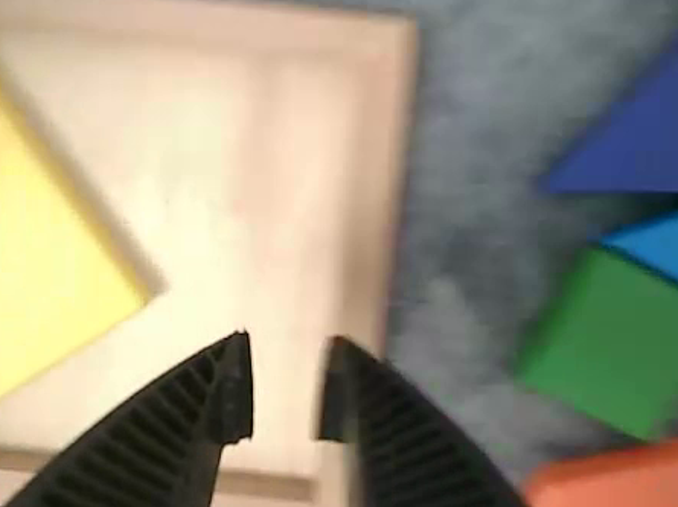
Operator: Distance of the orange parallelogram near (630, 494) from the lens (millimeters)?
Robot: about 167 millimeters
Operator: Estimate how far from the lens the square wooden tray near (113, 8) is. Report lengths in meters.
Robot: about 0.148 meters
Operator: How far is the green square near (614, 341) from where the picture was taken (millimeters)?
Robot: about 160 millimeters
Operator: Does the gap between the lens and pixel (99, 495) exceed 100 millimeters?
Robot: no
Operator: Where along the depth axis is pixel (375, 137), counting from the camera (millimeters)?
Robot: about 156 millimeters
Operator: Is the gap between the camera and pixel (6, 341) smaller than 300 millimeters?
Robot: yes
